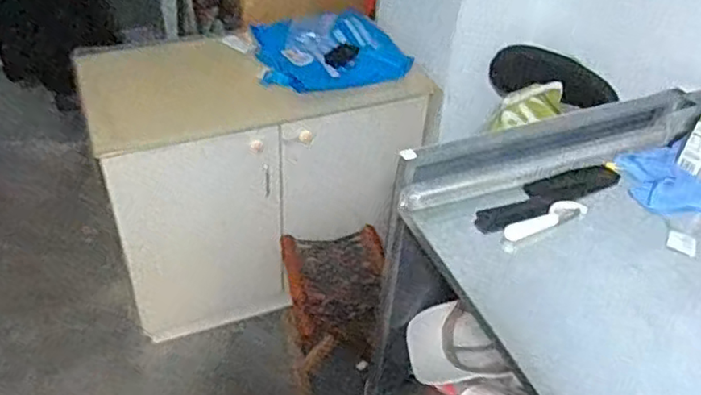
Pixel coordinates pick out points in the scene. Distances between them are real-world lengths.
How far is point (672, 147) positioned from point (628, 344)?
464mm

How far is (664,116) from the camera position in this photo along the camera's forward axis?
1155 mm

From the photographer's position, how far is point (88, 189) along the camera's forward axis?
82.13 inches

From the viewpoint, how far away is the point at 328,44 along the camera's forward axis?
1.667 metres

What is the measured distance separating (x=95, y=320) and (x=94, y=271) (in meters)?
0.431

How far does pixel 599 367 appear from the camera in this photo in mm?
798

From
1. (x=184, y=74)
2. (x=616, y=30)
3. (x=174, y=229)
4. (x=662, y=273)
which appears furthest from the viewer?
(x=184, y=74)

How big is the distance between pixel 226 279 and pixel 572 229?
0.966 m

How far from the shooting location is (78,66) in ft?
5.074

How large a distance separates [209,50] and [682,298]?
145.9cm

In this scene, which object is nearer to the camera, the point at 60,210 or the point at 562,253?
the point at 562,253

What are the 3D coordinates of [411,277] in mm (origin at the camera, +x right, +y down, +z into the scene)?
(128, 168, 1315)

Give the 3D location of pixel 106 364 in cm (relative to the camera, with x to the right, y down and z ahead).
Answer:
(-64.5, 44.2, 165.3)

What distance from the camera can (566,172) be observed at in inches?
42.45

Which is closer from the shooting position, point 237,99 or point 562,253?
point 562,253

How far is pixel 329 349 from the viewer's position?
163.2 centimetres

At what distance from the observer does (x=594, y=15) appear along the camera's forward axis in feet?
4.656

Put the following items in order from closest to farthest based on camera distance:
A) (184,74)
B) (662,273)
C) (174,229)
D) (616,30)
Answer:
(662,273)
(616,30)
(174,229)
(184,74)

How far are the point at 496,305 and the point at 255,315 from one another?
98.7 centimetres

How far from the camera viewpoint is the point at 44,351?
1.650 metres

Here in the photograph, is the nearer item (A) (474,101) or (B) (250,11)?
(A) (474,101)

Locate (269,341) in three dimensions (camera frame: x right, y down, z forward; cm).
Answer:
(-22.0, 38.9, 169.5)

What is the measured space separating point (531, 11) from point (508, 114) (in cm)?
29.9
